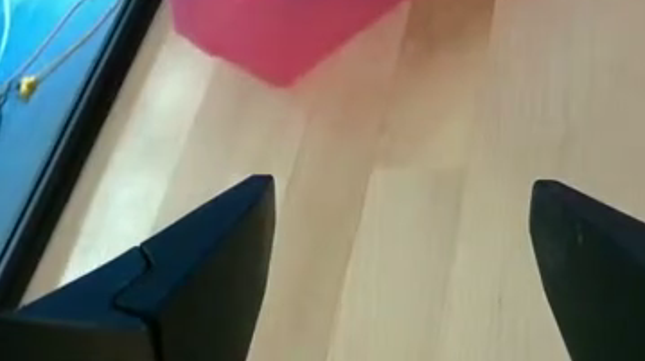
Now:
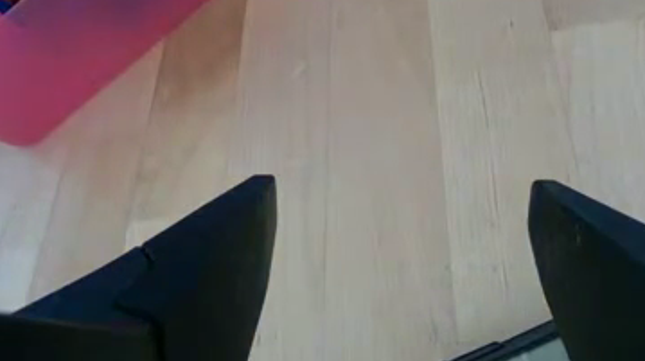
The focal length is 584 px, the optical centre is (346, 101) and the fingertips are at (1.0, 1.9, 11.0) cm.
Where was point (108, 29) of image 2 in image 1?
out of view
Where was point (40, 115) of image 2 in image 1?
[294, 61]
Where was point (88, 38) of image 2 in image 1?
out of view
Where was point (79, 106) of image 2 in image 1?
[328, 55]
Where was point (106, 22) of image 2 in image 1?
out of view
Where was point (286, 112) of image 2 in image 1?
[542, 79]
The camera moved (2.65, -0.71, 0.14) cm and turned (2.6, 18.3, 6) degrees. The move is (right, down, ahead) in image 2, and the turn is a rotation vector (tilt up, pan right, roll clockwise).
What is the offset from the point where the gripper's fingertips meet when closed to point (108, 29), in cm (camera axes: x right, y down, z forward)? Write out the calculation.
Match in image 1: out of view, so can't triangulate
Depth ≈ 28.3 cm
Right of the camera = (x − centre x) × depth ÷ focal length = (108 − 346) × 28.3 ÷ 584 = -11.5 cm
Down from the camera = (y − centre y) × depth ÷ focal length = (29 − 101) × 28.3 ÷ 584 = -3.5 cm
Offset = (right, down, depth) − fingertips = (-11.5, -3.5, 28.3) − (1.0, 1.9, 11.0) = (-12.5, -5.4, 17.3) cm
Is that point where the fingertips would close? no
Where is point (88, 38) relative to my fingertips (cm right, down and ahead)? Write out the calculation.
Match in image 1: out of view, so can't triangulate
Depth ≈ 27.9 cm
Right of the camera = (x − centre x) × depth ÷ focal length = (88 − 346) × 27.9 ÷ 584 = -12.3 cm
Down from the camera = (y − centre y) × depth ÷ focal length = (38 − 101) × 27.9 ÷ 584 = -3.0 cm
Offset = (right, down, depth) − fingertips = (-12.3, -3.0, 27.9) − (1.0, 1.9, 11.0) = (-13.3, -4.9, 16.9) cm
Is that point where the fingertips would close? no
